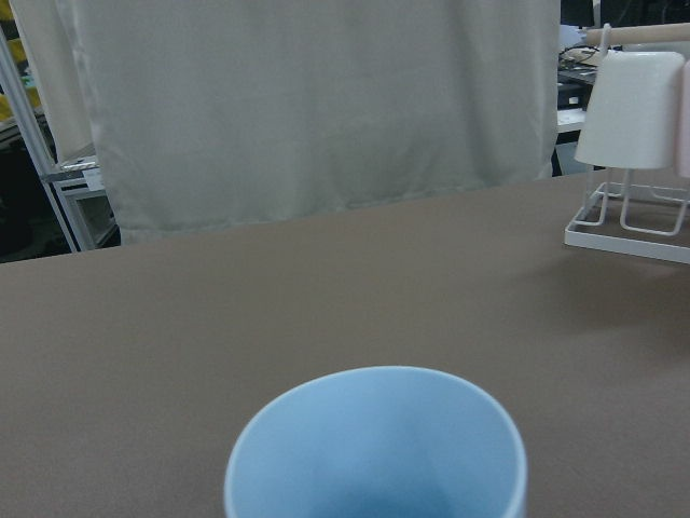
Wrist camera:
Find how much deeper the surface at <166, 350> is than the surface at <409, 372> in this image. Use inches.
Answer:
8.8 in
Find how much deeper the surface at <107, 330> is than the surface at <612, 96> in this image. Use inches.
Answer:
2.5 in
